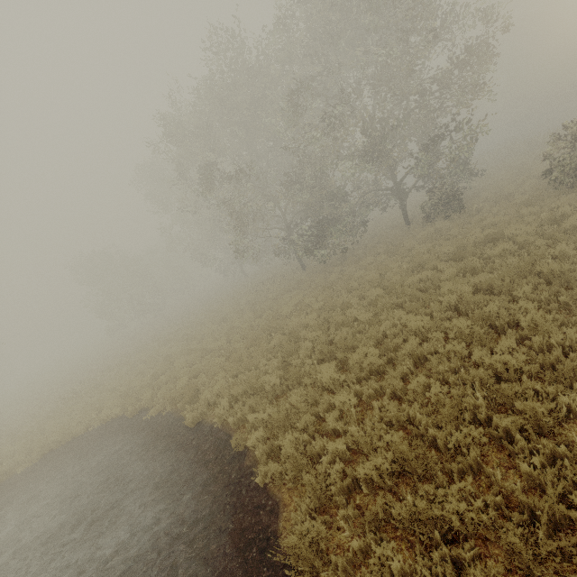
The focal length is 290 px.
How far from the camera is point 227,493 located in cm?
602

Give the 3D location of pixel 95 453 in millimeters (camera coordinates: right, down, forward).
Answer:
(-7237, 6158, 10797)

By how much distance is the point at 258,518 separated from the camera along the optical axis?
5.14 metres

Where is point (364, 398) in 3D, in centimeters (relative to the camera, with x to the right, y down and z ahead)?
(172, 250, 653)

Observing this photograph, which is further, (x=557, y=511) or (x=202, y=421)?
(x=202, y=421)

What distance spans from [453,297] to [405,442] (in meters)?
5.08

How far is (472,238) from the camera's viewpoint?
1209cm

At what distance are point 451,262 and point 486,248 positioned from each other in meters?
1.34

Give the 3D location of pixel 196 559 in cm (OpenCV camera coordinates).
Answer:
(-160, 469, 499)

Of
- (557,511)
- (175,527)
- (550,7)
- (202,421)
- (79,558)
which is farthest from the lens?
(550,7)

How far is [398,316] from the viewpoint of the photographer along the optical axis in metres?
9.17

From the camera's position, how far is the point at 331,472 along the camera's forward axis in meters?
4.83

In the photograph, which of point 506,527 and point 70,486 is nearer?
point 506,527

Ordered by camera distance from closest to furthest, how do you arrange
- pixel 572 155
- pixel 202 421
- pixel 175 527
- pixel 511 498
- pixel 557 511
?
pixel 557 511 < pixel 511 498 < pixel 175 527 < pixel 202 421 < pixel 572 155

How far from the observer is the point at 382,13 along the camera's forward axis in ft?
46.5

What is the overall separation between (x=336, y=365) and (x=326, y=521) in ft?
13.9

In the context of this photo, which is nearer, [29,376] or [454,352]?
[454,352]

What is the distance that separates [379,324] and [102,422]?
42.4 feet

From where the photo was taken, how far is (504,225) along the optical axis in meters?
12.0

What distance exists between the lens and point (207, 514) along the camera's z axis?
5.77m

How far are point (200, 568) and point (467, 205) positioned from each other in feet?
70.6

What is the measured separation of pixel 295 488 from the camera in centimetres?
537
